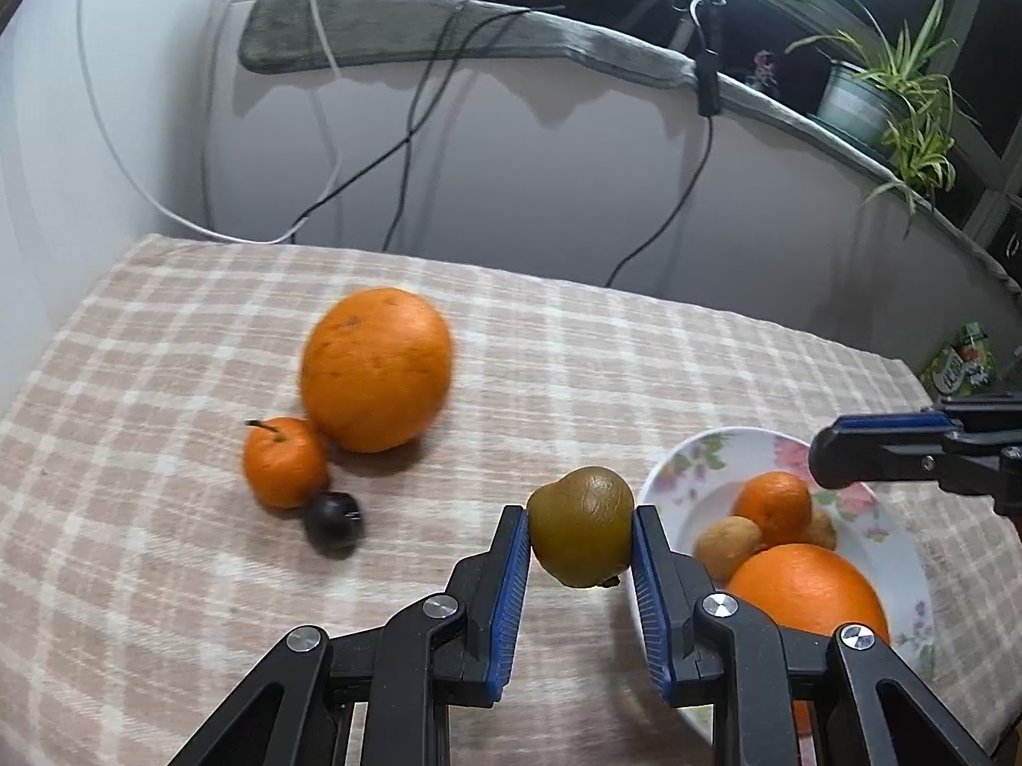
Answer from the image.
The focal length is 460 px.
Which word wrongly describes where the brownish-green kiwi is relative to the potted plant, left or right?
A. left
B. right
B.
Which way do you tap the potted plant, right or left in this view, to open the gap between it and the brownish-green kiwi?
A. left
B. right
B.
Measuring in pixels up from the bottom edge of the photo, is the brownish-green kiwi at a greater height than the potted plant?
A. no
B. yes
A.
If this scene were split into depth-ordered layers for compositing, would the layer for the potted plant sit below the layer for the brownish-green kiwi?
A. no
B. yes
B.
Which of the potted plant or the brownish-green kiwi would a wiper moving upward from the image's bottom border reach sooner?
A. the potted plant
B. the brownish-green kiwi
B.
